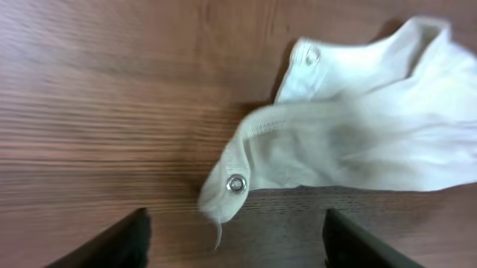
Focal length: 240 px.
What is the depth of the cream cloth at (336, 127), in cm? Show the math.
Real span ≈ 10.3 cm
Edges: (323, 42), (345, 186)
Apparent span = √((345 − 323)² + (186 − 42)²) = 146 px
Depth = focal length × real span ÷ apparent span = 240 × 10.3 ÷ 146 = 16.9 cm
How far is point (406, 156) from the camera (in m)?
0.18
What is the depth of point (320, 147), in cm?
16.4
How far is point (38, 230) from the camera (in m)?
0.13
